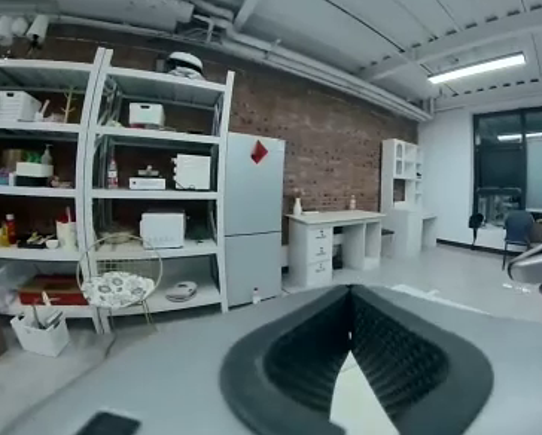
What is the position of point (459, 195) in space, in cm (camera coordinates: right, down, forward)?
(330.3, -28.0, 306.6)

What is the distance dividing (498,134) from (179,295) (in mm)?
5025

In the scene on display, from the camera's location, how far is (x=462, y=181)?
298.7cm

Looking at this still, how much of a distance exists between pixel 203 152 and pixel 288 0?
1692mm

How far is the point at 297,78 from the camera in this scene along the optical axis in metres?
2.54

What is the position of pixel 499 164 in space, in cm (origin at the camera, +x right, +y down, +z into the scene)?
(384.3, -78.5, 247.0)

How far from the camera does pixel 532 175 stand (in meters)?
1.99

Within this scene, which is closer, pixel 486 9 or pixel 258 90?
pixel 486 9

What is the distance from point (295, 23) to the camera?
1.91 meters

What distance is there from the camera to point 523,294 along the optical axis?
1.45 meters

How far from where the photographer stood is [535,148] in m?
1.86

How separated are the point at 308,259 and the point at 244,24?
2.71 metres

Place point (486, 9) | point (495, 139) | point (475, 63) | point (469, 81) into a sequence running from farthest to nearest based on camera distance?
point (495, 139) → point (469, 81) → point (475, 63) → point (486, 9)

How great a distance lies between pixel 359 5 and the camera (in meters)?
1.44

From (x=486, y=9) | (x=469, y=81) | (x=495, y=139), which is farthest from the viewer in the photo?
(x=495, y=139)

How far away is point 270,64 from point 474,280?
11.869 feet

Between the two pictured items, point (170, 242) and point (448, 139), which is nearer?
point (170, 242)

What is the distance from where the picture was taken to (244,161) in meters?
1.88

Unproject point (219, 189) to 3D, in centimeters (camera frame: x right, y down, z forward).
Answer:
(-39.7, -20.4, 177.9)

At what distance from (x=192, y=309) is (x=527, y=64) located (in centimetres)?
482.0

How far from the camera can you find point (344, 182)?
121.44 inches

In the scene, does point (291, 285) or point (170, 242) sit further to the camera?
point (291, 285)

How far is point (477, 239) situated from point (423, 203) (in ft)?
4.11
